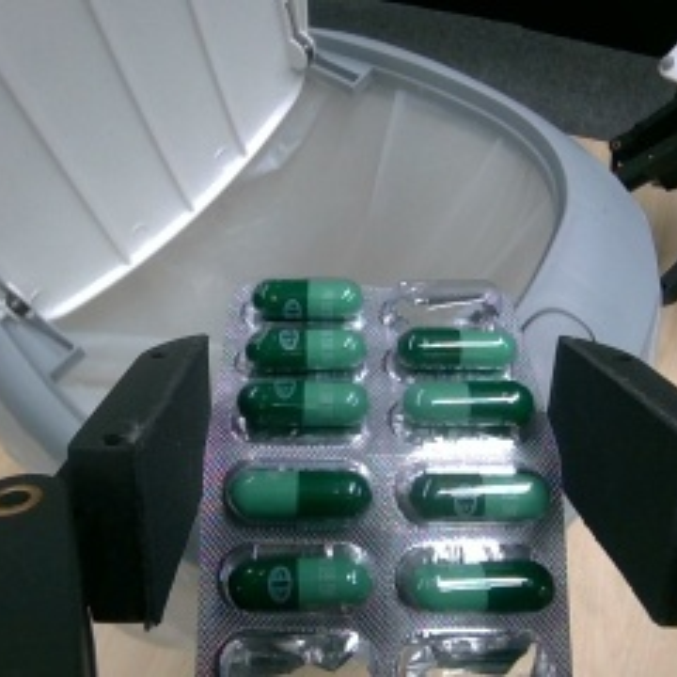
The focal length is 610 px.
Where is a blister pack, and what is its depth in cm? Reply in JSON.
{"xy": [382, 523], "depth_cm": 8.6}
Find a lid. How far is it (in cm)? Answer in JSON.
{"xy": [26, 131], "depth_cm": 17.3}
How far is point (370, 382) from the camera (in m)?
0.097
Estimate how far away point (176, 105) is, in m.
0.211
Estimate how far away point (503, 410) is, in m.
0.093
